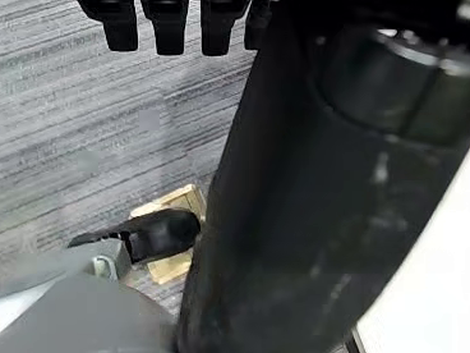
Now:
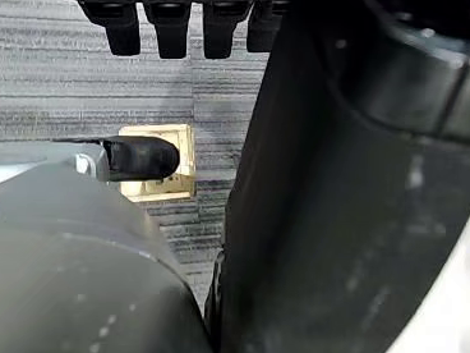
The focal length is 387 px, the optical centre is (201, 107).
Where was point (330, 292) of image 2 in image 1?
on the gripper
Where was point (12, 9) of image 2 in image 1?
out of view
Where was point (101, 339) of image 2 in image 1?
out of view
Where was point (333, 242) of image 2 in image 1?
on the gripper
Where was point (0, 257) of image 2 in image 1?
out of view
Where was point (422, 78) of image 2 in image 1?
on the gripper
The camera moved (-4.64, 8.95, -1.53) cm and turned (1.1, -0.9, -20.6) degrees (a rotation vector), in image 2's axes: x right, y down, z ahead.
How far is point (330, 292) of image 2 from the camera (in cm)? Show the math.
Match in image 1: it moves with the camera, so can't triangulate
Estimated depth ≈ 5.6 cm
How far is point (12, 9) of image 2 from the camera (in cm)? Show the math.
Match in image 1: out of view, so can't triangulate
Estimated depth ≈ 59.1 cm
